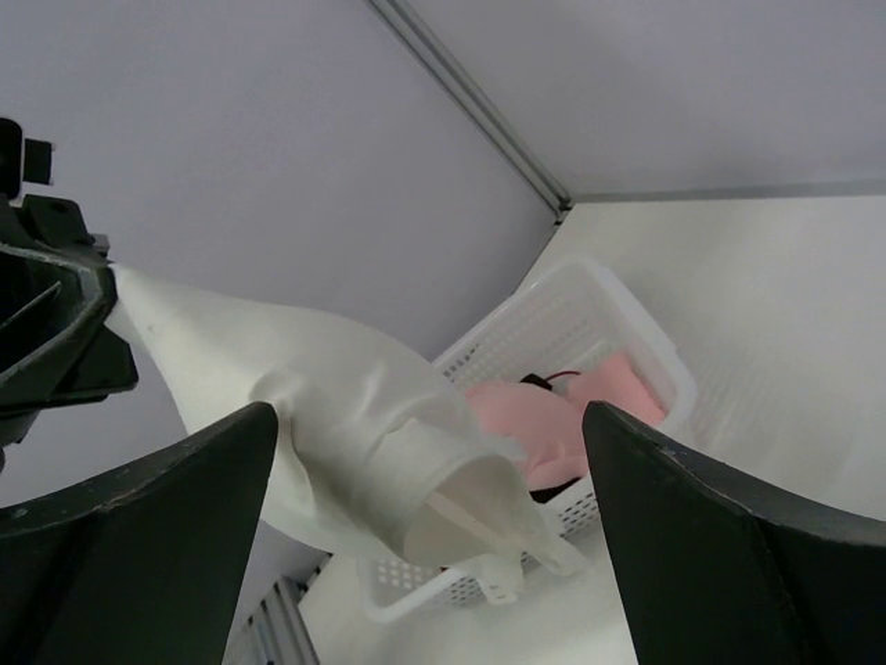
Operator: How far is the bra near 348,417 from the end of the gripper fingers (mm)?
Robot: 22 mm.
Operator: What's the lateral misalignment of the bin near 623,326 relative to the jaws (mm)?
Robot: 169 mm right.
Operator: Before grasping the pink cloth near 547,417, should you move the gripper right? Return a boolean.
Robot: True
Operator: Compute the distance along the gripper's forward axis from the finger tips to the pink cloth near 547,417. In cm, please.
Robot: 18.9 cm.
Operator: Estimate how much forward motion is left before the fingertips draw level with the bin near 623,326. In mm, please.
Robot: 244 mm.
